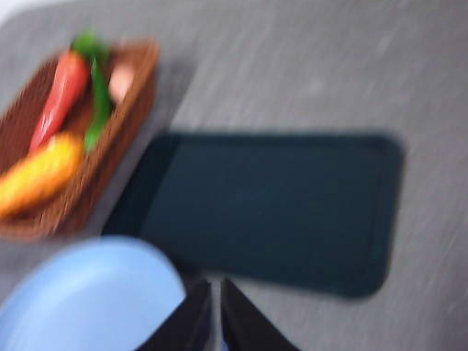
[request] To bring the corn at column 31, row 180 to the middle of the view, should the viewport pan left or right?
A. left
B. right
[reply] A
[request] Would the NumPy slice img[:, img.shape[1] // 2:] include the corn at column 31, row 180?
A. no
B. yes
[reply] A
